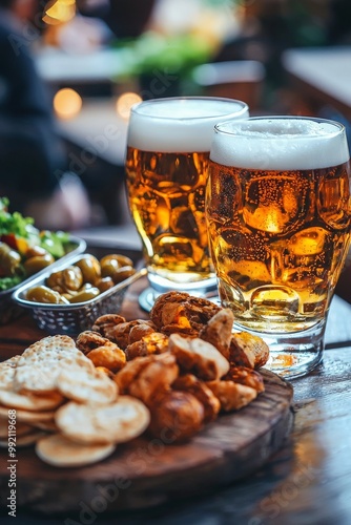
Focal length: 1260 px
The camera sees the point at (x=16, y=264) at a depth of 96.7 cm.
The camera sees the point at (x=146, y=188) at a depth of 92.1 cm.
The camera sees the green olive at (x=44, y=295) at a depth of 90.0 cm.
The camera sees the small metal bowl at (x=73, y=311) at a depth of 86.7 cm.
The camera sees the round cracker at (x=103, y=421) at a depth of 68.3 cm.
The camera sees the fried snack ball at (x=182, y=311) at a depth of 79.4 cm.
Judging by eye, the beer glass at (x=174, y=187) is 91.1 cm from the camera.
From the camera's viewpoint, the closer of the point at (x=25, y=336) and the point at (x=82, y=424) is the point at (x=82, y=424).
